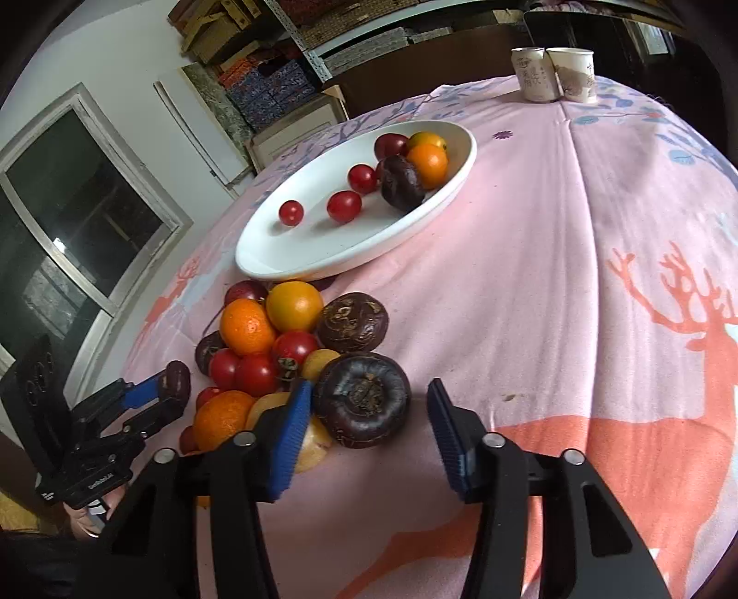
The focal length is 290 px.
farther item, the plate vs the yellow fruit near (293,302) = plate
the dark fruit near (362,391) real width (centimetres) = 4.1
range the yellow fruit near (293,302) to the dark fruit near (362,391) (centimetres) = 8.4
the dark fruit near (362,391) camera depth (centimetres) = 11.6
